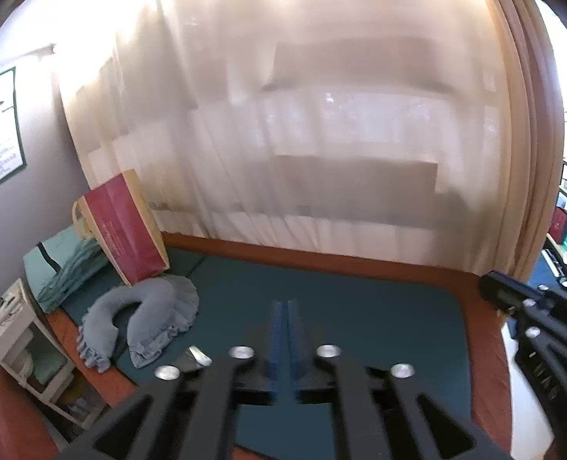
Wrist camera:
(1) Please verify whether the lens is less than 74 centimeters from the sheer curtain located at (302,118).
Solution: Yes.
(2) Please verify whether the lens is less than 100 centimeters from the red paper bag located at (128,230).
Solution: Yes.
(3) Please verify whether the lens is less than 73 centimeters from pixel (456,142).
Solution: Yes.
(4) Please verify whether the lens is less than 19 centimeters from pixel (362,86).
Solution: No.
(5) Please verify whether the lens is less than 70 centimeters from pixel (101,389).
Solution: Yes.
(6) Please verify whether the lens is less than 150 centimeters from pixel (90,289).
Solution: Yes.
